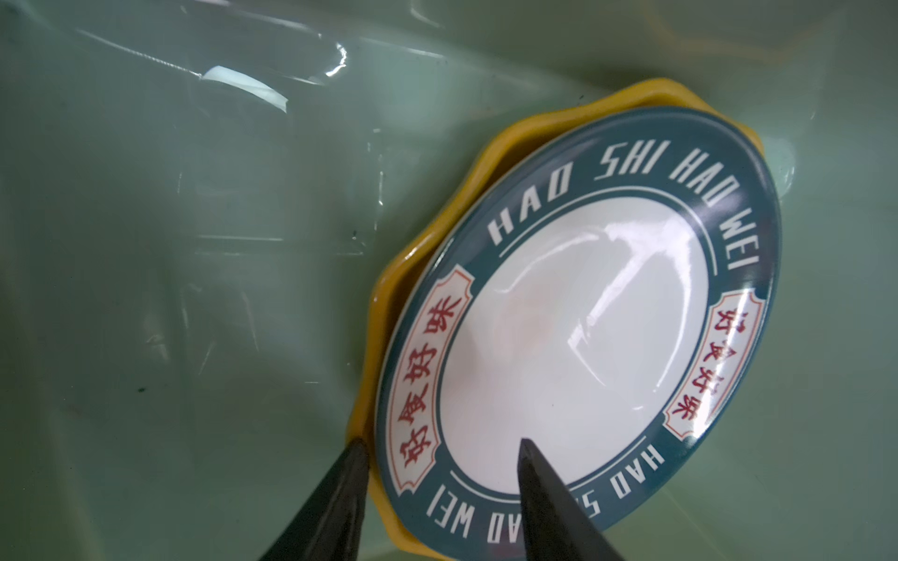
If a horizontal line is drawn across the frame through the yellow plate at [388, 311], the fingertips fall below it.
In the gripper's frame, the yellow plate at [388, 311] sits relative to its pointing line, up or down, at 4.0cm up.
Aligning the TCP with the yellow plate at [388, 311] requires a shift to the left.
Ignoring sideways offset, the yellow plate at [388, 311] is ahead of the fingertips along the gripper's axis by 1.2cm.
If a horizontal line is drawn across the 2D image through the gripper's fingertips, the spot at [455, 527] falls below it.
